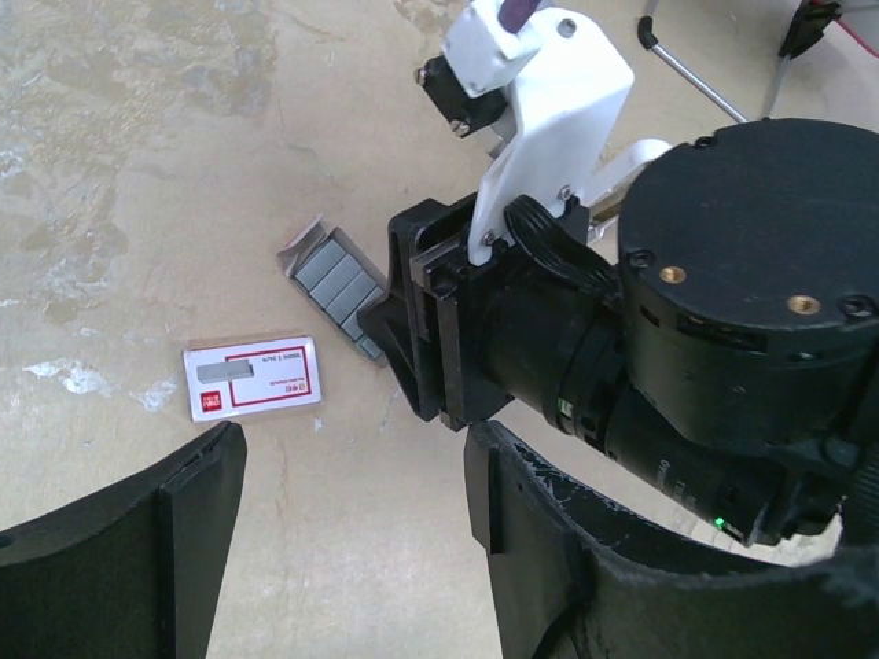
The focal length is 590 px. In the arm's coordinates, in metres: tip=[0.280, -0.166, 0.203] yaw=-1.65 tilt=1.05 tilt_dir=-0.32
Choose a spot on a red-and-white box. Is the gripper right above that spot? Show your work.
Red-and-white box: pixel (249, 378)
Going straight down, the gripper lands at: (241, 435)
Gap right in the image ≈ 0.000 m
Gap up in the image ≈ 0.029 m
Image right, in the arm's axes = (cos(yaw), sin(yaw)) = (cos(-1.65), sin(-1.65)) = (-0.079, -0.997)
Image up, in the arm's axes = (-sin(yaw), cos(yaw)) = (0.997, -0.079)
Move = gap right · image right + gap up · image up = 0.000 · (-0.079, -0.997) + 0.029 · (0.997, -0.079) = (0.029, -0.002) m
Target = tip + move = (0.280, -0.166) + (0.029, -0.002) = (0.309, -0.168) m
Distance to move = √(0.029² + (-0.002)²) = 0.029 m
Lined up (within 0.02 m)? 0.029 ≥ 0.02, so no
